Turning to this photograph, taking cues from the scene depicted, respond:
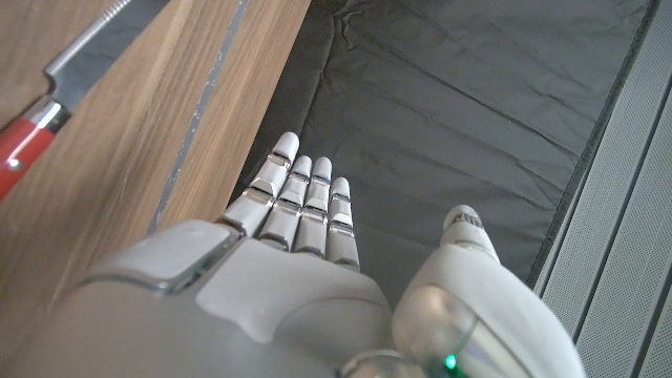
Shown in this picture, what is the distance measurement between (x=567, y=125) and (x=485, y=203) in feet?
1.031

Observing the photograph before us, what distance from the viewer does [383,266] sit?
1.985 ft

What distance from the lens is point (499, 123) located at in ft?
2.044

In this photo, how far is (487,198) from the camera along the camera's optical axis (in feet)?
2.094

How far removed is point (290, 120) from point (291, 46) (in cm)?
14.3

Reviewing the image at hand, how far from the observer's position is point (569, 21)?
24.55 inches

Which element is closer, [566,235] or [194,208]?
[194,208]

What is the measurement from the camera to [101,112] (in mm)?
152

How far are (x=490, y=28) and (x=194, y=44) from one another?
2.293 ft

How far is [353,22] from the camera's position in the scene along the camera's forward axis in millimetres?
542

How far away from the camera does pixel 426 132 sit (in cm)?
59.3

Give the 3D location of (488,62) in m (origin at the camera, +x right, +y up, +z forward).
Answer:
(0.384, 0.322, 0.604)

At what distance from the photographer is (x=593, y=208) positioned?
46.03 inches

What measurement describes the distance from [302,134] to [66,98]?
433mm

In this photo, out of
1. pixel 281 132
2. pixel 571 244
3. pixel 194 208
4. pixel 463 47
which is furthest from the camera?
pixel 571 244

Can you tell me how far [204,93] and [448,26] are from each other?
0.602m

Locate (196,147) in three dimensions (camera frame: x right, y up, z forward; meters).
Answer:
(-0.177, 0.057, 0.289)

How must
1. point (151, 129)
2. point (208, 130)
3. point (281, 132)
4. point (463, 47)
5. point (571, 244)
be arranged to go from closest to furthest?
point (151, 129) < point (208, 130) < point (281, 132) < point (463, 47) < point (571, 244)

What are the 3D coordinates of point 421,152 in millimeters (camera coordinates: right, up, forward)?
(207, 105, 595)

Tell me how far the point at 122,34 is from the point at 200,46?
86mm

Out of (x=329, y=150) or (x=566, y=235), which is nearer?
(x=329, y=150)

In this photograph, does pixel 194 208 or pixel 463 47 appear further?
pixel 463 47

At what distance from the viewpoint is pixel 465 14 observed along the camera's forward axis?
22.99 inches
